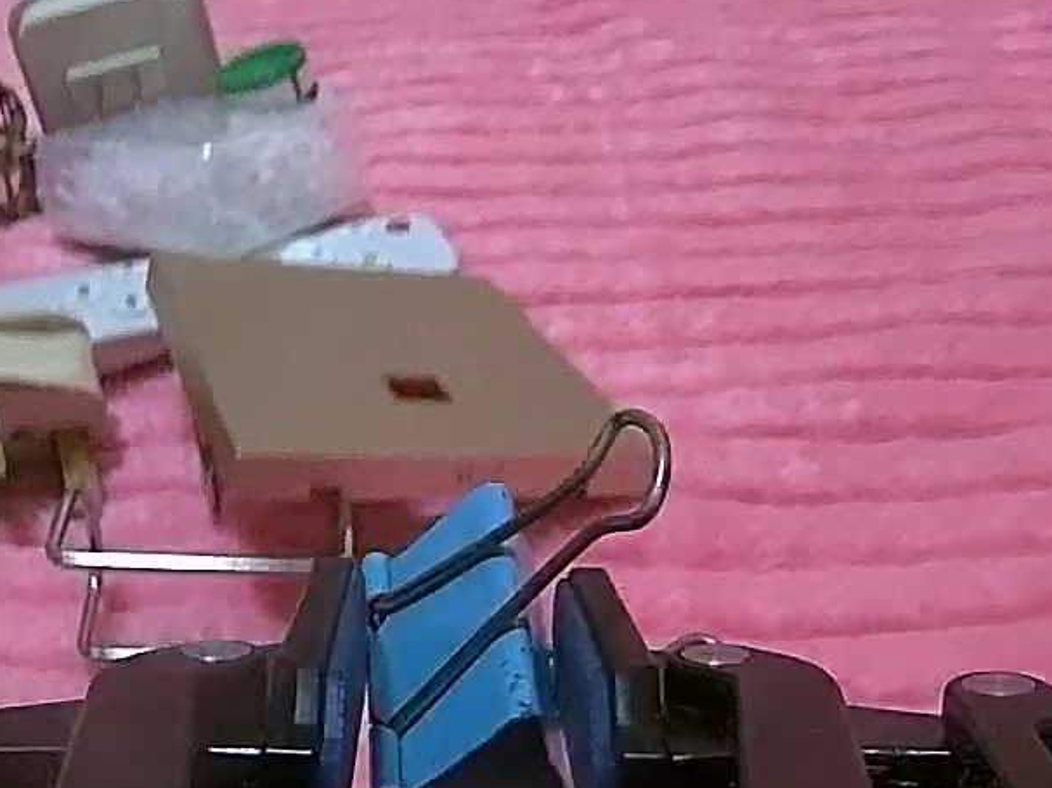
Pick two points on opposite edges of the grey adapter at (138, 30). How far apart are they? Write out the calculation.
True size ~ 6.3 cm
Opposite edges: (17, 61), (207, 13)
Size in pixels = sqrt((207 - 17)**2 + (61 - 13)**2) = 196 px
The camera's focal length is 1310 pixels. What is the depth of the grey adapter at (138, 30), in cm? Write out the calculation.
Distance = focal length * true size / size in pixels = 1310 * 6.3 / 196 = 42.1 cm
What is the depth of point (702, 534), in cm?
24.8
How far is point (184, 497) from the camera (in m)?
0.272
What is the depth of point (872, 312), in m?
0.299
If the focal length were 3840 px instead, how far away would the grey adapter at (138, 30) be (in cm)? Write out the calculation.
Distance = focal length * true size / size in pixels = 3840 * 6.3 / 196 = 123.4 cm
